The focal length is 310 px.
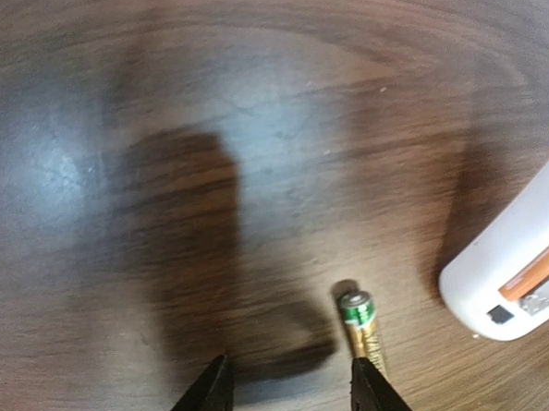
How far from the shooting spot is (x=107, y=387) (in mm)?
90

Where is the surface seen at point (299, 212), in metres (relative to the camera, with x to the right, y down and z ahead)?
(0.008, 0.002, 0.094)

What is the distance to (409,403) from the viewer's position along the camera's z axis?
0.113 meters

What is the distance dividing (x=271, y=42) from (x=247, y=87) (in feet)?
0.054

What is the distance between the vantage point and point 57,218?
0.269 ft

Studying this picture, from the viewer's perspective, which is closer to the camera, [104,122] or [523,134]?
[104,122]

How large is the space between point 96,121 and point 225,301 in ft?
0.225

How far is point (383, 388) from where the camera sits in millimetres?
68

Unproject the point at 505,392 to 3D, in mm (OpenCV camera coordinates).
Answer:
(140, 114, 129)

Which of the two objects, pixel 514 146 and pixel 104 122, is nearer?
pixel 104 122

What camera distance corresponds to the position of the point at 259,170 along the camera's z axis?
0.299 ft

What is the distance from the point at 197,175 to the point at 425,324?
10.2 cm

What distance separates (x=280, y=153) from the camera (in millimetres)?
91

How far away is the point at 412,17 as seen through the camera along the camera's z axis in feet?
0.306

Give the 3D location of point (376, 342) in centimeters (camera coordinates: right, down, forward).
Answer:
(3.8, 5.1, 10.4)

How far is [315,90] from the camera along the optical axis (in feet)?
0.299

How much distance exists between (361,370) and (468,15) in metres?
0.142

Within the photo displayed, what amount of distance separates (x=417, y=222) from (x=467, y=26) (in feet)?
0.283

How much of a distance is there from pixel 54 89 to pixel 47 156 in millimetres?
21

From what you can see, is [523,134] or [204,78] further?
[523,134]

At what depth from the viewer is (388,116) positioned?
96 mm
